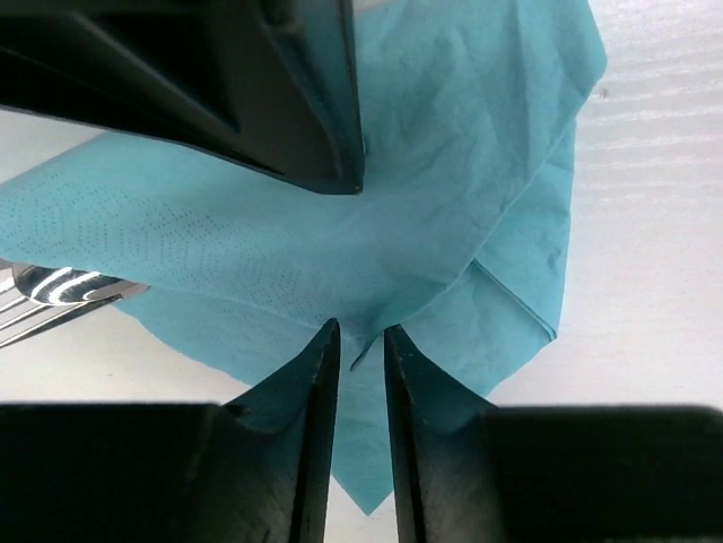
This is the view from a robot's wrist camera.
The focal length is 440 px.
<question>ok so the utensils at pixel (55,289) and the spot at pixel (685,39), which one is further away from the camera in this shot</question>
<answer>The utensils at pixel (55,289) is the farther one.</answer>
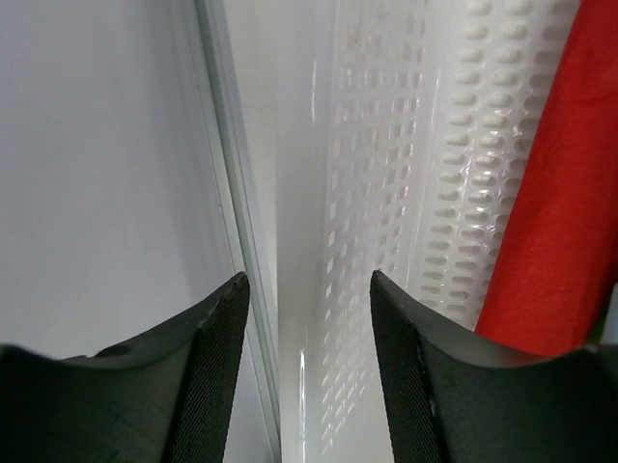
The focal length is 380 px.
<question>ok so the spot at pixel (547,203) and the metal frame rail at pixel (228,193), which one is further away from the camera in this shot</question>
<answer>The metal frame rail at pixel (228,193) is the farther one.</answer>
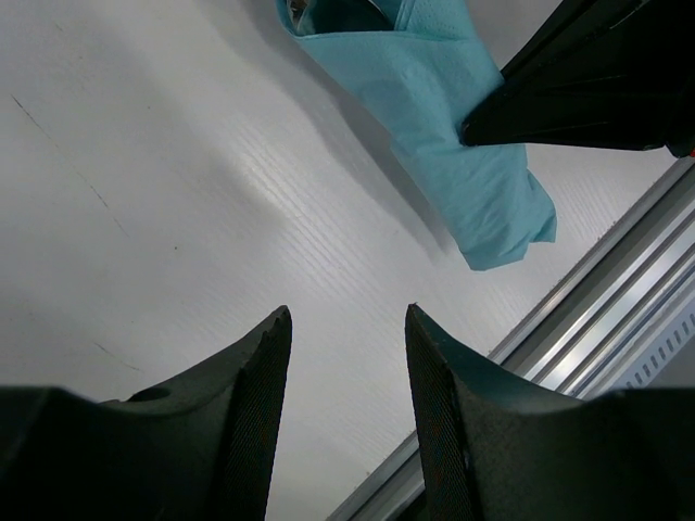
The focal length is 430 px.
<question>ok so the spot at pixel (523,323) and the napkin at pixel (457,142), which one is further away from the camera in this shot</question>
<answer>The spot at pixel (523,323) is the farther one.</answer>
